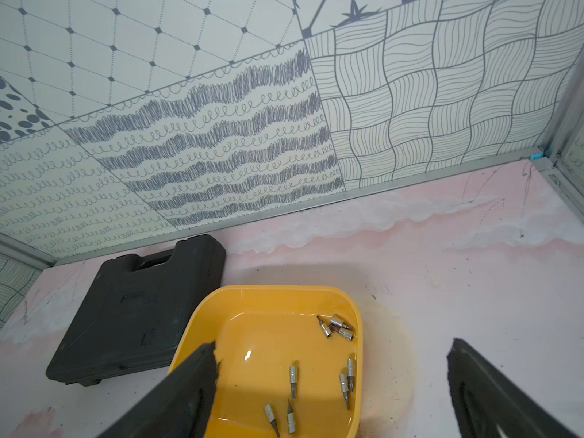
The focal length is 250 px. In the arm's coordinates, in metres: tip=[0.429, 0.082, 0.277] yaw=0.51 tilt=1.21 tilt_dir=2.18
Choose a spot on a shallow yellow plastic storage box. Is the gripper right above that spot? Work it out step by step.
Shallow yellow plastic storage box: pixel (271, 291)
Going straight down, the gripper lands at: (386, 420)
Gap right in the picture ≈ -0.136 m
Gap up in the picture ≈ 0.129 m
Picture right, in the arm's axes = (cos(yaw), sin(yaw)) = (cos(0.51), sin(0.51)) = (0.873, 0.488)
Picture up, in the arm's axes = (-sin(yaw), cos(yaw)) = (-0.488, 0.873)
Move = gap right × picture right + gap up × picture up = -0.136 × (0.873, 0.488) + 0.129 × (-0.488, 0.873) = (-0.182, 0.046) m
Target = tip + move = (0.429, 0.082) + (-0.182, 0.046) = (0.247, 0.128) m
Length of the move = √((-0.182)² + 0.046²) = 0.188 m
Lined up (within 0.02 m)? 0.188 ≥ 0.02, so no
